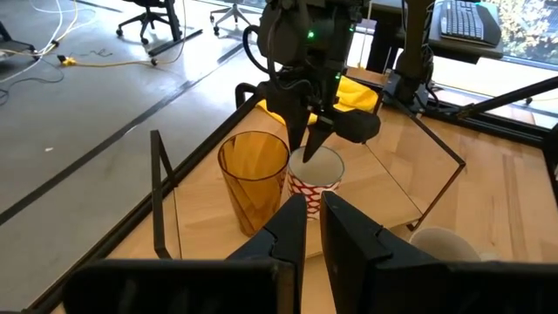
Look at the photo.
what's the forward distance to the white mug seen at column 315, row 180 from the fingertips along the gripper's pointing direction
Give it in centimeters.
27.0
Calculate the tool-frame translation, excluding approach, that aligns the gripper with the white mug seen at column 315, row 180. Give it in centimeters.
right: 3.6, then down: 10.8
